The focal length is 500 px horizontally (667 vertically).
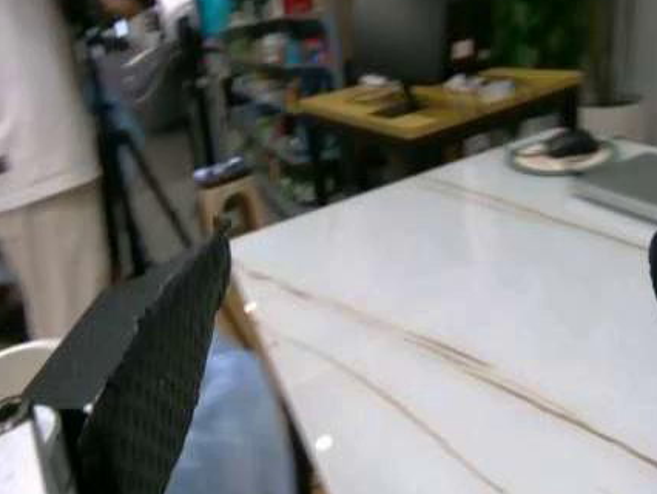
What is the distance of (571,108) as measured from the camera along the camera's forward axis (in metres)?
1.667

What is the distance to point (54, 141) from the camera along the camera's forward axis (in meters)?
1.222

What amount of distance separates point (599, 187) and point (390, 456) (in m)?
0.535

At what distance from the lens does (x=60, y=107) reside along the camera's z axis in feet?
4.032

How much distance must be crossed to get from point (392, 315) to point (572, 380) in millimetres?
223

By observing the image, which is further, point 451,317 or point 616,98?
point 616,98

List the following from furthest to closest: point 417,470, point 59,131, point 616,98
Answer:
point 616,98
point 59,131
point 417,470

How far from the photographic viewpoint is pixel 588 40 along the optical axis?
8.390 ft

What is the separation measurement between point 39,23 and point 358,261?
0.899m

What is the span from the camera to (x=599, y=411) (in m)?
0.401

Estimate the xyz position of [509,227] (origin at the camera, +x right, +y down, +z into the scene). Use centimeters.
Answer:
(27.6, -2.2, 74.1)

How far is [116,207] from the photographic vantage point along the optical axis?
1.478 meters

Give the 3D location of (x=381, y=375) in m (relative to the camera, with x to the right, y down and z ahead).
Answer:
(0.055, 0.099, 0.515)

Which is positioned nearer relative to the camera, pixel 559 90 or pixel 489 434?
pixel 489 434

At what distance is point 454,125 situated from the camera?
155.6 cm

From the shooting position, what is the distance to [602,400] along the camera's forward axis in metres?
0.410

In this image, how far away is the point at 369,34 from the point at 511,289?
1.421m

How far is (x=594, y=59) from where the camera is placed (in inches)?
101.93

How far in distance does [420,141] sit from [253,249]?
81.0cm

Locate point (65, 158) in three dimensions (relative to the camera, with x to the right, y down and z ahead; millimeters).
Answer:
(-612, -156, 1238)

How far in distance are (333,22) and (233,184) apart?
964mm

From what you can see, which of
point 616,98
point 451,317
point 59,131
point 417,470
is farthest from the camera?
point 616,98
